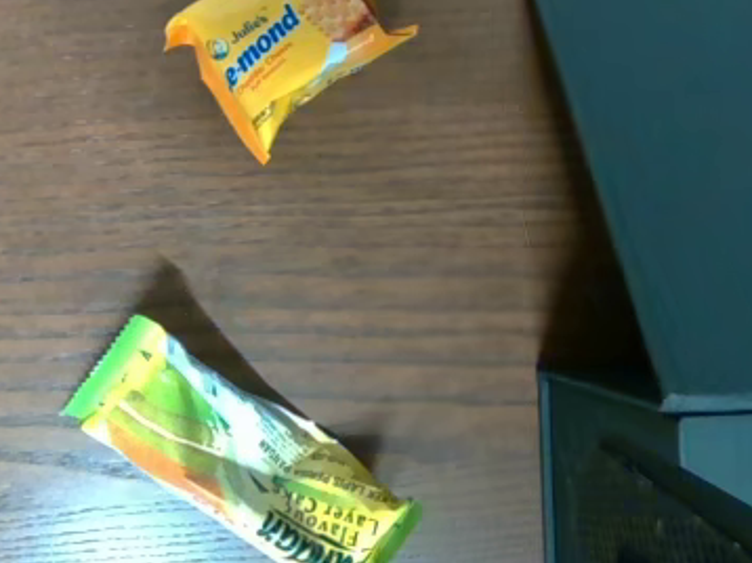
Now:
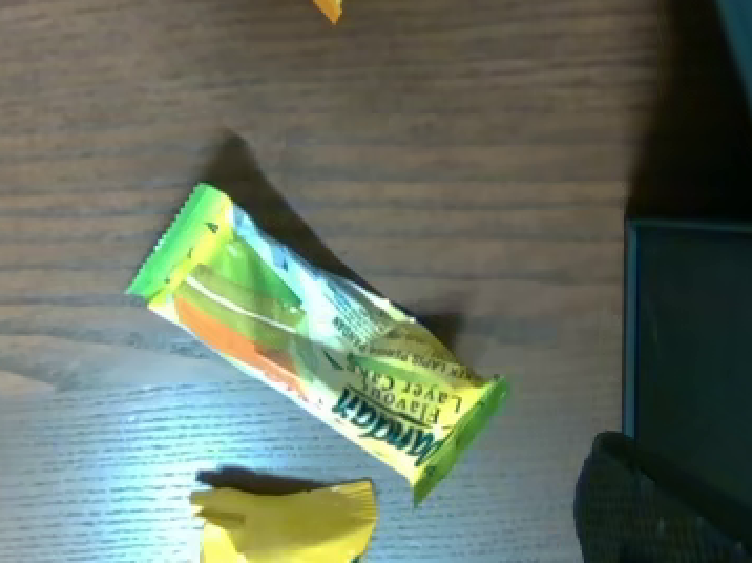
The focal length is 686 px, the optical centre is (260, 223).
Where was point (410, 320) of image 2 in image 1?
[332, 441]
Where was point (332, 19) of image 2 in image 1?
[262, 162]
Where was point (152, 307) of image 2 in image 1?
[85, 429]
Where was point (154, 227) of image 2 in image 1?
[90, 350]
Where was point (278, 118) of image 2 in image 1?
[211, 248]
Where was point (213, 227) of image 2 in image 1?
[146, 355]
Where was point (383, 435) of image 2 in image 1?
[305, 558]
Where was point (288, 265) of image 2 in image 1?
[217, 391]
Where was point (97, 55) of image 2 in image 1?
[42, 186]
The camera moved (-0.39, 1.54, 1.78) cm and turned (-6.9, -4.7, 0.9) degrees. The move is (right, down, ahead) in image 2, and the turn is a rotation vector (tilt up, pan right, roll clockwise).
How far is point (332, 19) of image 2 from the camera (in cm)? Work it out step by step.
Same point in image 1: (262, 162)
Lens distortion: small
Corrected for the turn = (262, 162) rotated by (6.9, 4.7, -0.9) degrees = (317, 77)
Shift in y = 77 - 19 = 58 px
Pixels from centre = 77 - 223 = -146 px
Depth = (focal length * move down - pixels from centre * move ahead) / shift = (686 * 1.54 - (-146) * 1.78) / 58 = (1056.44 - (-259.88)) / 58 = 1316.32 / 58 = 22.7 cm
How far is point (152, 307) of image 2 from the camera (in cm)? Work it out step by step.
Same point in image 1: (85, 429)
Lens distortion: small
Corrected for the turn = (85, 429) rotated by (6.9, 4.7, -0.9) degrees = (150, 341)
Shift in y = 341 - 307 = 34 px
Pixels from centre = 341 - 223 = 118 px
Depth = (focal length * move down - pixels from centre * move ahead) / shift = (686 * 1.54 - 118 * 1.78) / 34 = (1056.44 - 210.04) / 34 = 846.4 / 34 = 24.9 cm
